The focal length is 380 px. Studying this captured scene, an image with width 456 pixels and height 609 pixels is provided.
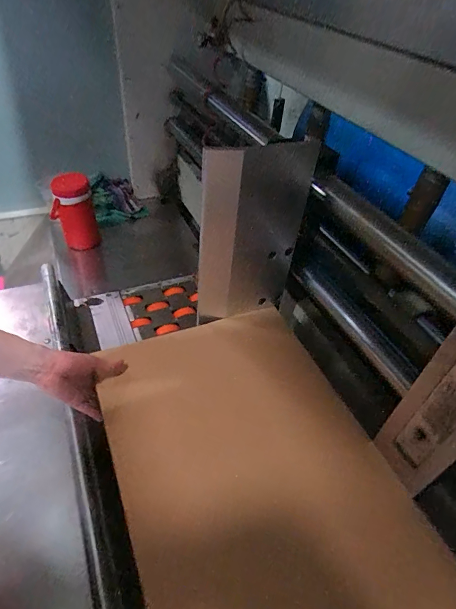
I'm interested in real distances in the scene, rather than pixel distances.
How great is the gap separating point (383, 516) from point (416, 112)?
0.762 m

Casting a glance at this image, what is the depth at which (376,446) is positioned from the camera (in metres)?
0.645

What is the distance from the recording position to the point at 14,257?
5.087 ft

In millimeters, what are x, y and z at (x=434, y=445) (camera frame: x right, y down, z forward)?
(291, 199, 538)

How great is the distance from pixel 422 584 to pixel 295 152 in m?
0.772

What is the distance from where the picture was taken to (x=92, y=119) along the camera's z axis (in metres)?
1.594

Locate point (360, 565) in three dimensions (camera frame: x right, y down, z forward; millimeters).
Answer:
(193, 380, 555)

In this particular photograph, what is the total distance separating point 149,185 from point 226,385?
1.155 m

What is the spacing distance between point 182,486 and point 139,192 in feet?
4.332

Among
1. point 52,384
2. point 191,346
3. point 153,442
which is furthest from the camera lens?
point 191,346

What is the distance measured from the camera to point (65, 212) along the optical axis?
1.265 metres

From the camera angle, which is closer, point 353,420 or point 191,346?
point 353,420

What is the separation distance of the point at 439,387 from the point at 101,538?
547mm

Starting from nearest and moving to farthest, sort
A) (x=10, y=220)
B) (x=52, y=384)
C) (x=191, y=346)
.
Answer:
(x=52, y=384) < (x=191, y=346) < (x=10, y=220)

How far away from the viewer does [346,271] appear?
762 mm

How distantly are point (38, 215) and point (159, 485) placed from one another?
1208mm

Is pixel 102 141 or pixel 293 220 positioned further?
pixel 102 141

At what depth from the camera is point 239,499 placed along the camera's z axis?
2.089 feet

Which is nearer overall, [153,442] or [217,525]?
[217,525]

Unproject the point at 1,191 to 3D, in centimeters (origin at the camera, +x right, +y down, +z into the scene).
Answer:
(-86.3, -42.8, 144.9)

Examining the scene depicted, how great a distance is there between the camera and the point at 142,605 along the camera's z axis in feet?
1.736

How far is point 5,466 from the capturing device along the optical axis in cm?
68.0

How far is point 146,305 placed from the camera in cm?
119.4
